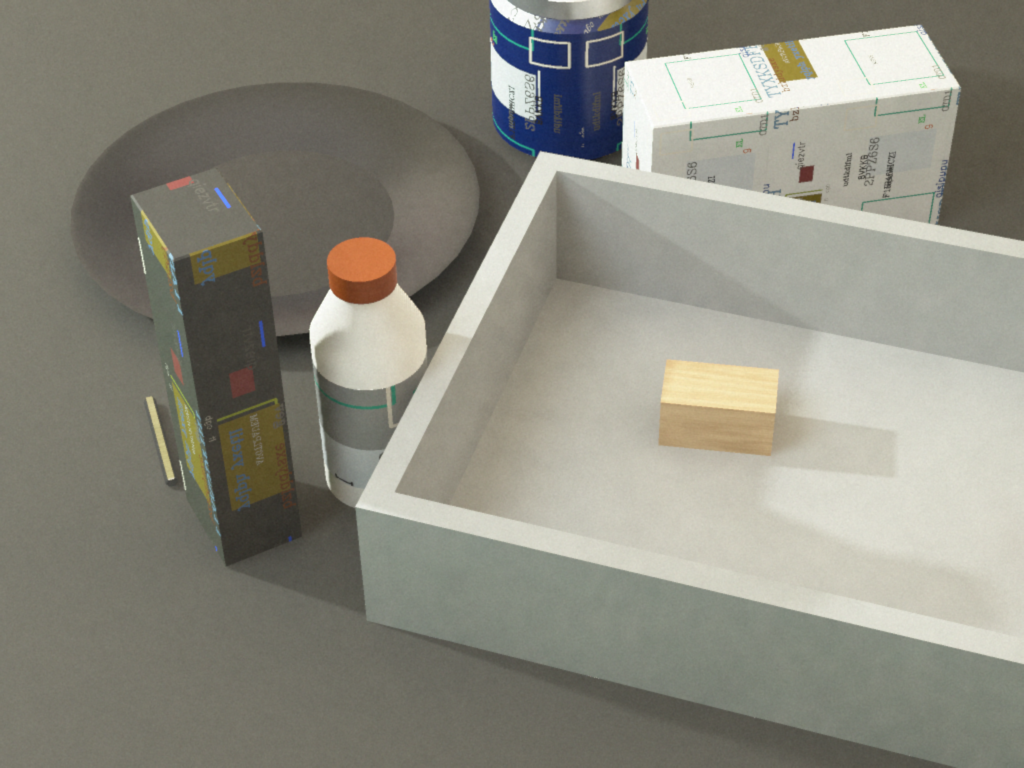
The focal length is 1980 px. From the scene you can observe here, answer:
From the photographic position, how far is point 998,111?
1.163 m

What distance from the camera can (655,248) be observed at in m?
1.019

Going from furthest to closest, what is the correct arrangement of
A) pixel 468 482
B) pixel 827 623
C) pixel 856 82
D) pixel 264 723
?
pixel 856 82
pixel 468 482
pixel 264 723
pixel 827 623

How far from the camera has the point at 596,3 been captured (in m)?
1.058

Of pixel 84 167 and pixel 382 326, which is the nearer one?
pixel 382 326

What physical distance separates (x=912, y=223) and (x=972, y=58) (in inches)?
10.77

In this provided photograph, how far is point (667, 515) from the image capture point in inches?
36.61

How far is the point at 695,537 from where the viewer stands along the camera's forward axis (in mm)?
920

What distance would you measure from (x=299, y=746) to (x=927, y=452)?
336 millimetres

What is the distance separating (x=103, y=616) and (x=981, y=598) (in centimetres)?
39.5

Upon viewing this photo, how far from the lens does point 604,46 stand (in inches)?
42.33

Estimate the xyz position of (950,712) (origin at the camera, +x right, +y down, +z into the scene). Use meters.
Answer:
(0.178, 0.134, 0.806)

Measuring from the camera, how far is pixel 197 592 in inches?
35.58

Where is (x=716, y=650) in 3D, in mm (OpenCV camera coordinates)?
(85, 111, 827)

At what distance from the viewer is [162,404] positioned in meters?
0.993

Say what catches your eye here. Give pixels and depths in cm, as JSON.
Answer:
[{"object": "box", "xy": [802, 120], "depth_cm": 101.8}]

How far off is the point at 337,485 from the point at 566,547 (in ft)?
0.521
